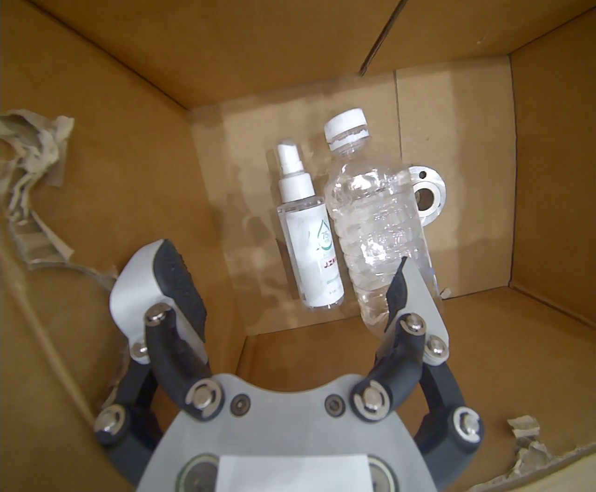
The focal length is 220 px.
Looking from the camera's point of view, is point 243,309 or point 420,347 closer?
point 420,347

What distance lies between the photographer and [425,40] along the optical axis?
14.2 cm

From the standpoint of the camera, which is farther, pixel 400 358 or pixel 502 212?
pixel 502 212

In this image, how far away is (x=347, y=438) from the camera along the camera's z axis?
2.04 inches

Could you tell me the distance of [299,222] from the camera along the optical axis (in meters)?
0.167

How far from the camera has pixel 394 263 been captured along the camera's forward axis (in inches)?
6.54

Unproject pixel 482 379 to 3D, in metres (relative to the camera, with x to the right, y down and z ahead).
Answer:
(0.127, 0.087, 0.137)

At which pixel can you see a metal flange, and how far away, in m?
(430, 193), 0.187 m

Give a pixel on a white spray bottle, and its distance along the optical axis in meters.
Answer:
(309, 233), 0.169 meters

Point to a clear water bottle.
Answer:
[372,219]

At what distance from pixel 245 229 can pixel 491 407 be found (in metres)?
0.213

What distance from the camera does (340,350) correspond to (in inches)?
7.70

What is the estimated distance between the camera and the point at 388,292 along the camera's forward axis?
0.368 ft

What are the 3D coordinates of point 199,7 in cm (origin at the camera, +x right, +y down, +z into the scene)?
(-3.7, -9.9, 8.3)

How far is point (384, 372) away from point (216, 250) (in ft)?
0.543

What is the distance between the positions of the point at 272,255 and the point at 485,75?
0.815ft

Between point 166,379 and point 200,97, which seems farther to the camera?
point 200,97

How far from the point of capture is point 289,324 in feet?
0.760

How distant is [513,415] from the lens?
112 millimetres

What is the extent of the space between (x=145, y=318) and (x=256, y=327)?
6.53 inches
